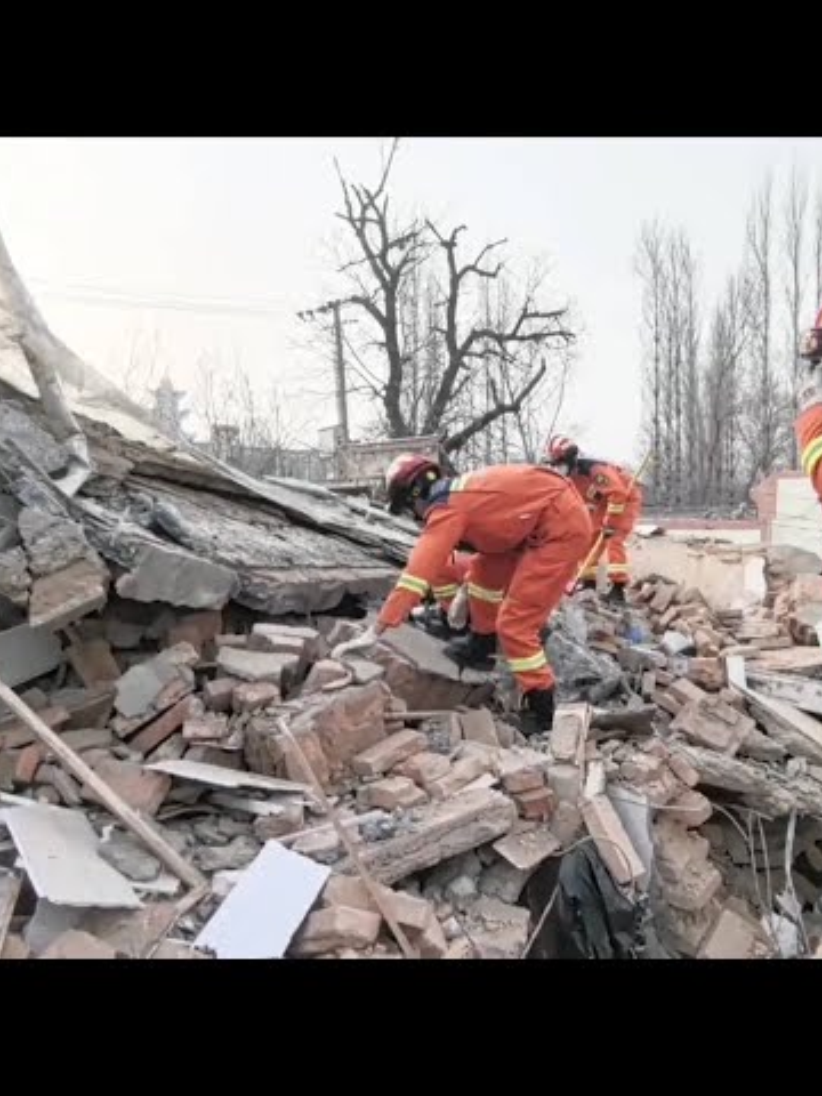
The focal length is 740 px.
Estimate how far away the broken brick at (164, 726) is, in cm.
306.6
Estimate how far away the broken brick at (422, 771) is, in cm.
306.0
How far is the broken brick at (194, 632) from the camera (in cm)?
360.0
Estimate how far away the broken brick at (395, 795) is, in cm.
283.6
